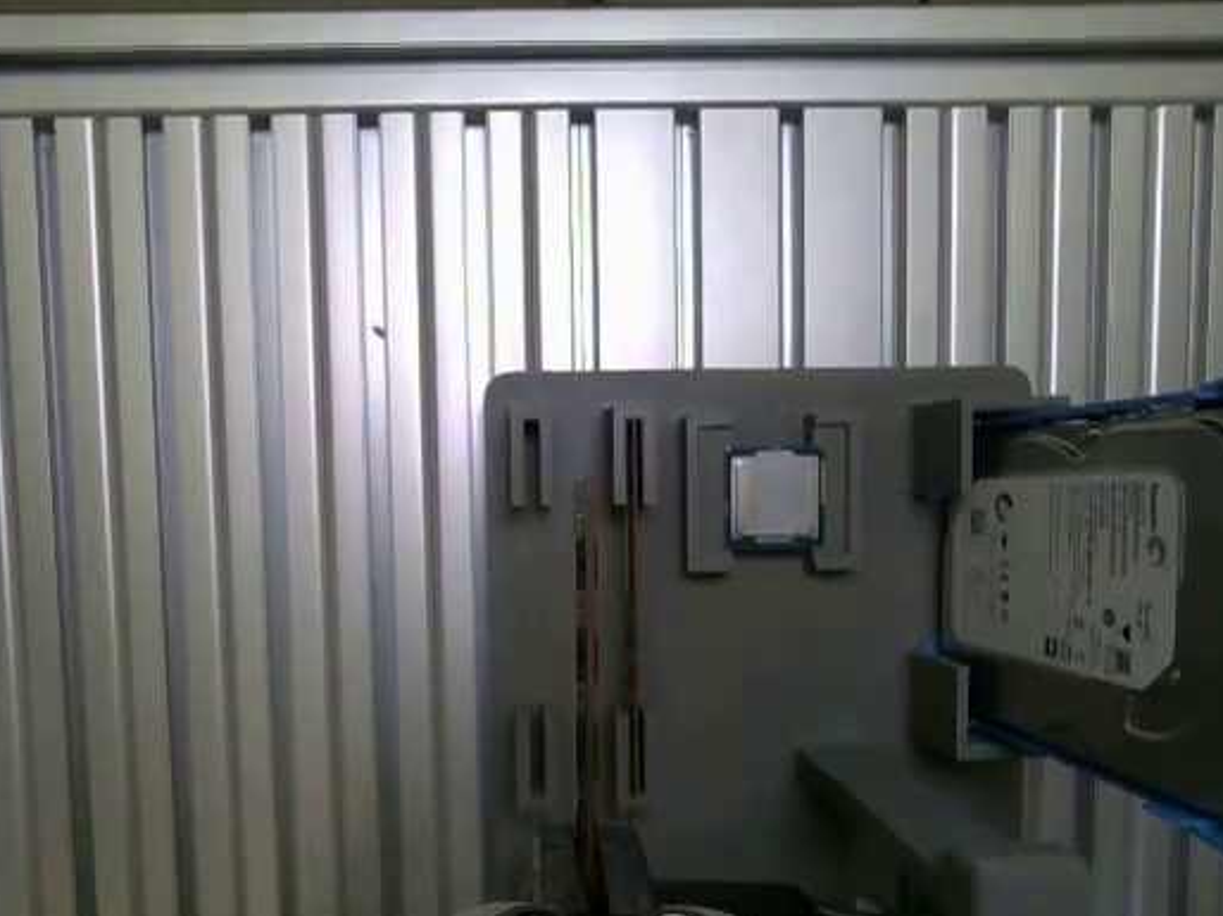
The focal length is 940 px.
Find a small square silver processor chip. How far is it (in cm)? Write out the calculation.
Position in the image: (776, 481)
Edges: (775, 450), (775, 546)
Span in pixels = 546 - 450 = 96 px
Actual span ≈ 3.5 cm
Distance from the camera = focal length * actual span / span in pixels = 940 * 3.5 / 96 = 34.3 cm
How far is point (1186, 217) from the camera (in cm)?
35.7
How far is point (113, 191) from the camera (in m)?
0.346
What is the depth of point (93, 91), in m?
0.344
